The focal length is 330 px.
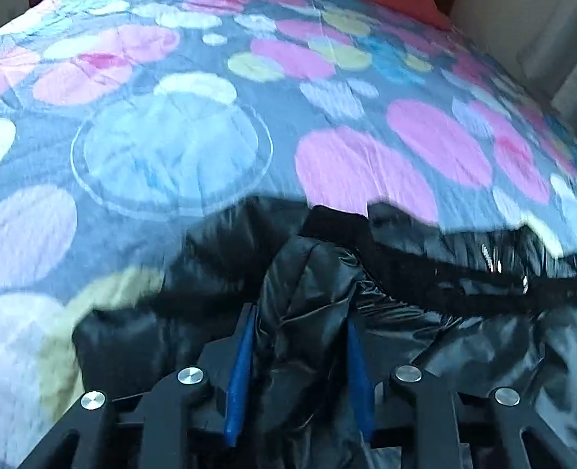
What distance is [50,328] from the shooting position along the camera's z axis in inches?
5.21

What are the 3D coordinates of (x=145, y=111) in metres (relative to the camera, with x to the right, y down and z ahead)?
(-0.124, -0.106, 0.255)

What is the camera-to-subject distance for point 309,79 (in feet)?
1.202

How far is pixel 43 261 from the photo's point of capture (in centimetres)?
15.1

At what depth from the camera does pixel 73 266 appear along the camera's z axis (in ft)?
0.514

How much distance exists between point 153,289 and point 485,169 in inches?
15.21

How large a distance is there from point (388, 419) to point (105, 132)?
0.264m

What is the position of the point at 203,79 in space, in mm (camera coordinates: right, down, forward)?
(-88, -159, 308)

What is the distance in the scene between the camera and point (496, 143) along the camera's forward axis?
411mm

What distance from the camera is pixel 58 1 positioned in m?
0.413

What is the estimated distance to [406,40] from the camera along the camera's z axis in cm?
63.2

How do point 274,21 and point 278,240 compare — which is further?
point 274,21

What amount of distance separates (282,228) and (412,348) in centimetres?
9.2

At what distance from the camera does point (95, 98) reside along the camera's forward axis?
0.823 feet

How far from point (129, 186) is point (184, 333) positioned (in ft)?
0.395

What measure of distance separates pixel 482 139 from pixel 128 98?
449 millimetres

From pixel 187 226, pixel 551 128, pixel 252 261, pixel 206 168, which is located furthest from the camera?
pixel 551 128

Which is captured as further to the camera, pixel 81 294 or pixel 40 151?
pixel 40 151

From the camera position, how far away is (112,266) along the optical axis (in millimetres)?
165

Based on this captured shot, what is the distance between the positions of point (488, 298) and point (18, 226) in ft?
1.007

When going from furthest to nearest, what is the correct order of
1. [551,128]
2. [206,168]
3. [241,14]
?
1. [551,128]
2. [241,14]
3. [206,168]

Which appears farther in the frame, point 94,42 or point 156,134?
point 94,42

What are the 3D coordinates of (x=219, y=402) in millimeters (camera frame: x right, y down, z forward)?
(-16, 39, 68)
